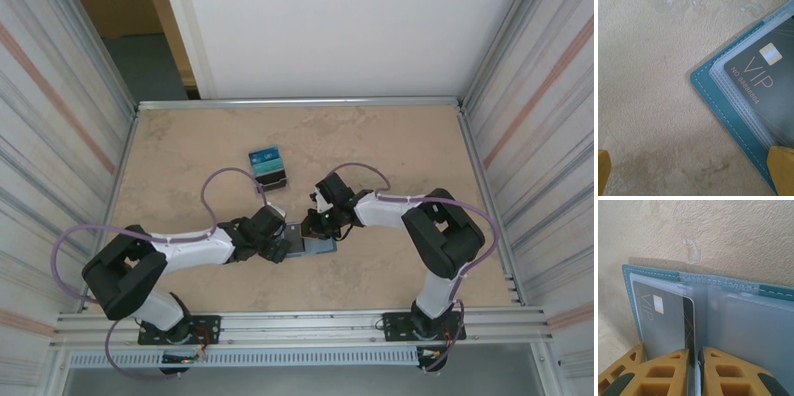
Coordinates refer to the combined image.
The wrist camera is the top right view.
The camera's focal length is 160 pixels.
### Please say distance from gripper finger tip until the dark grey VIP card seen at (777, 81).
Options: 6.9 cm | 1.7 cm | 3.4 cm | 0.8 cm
6.9 cm

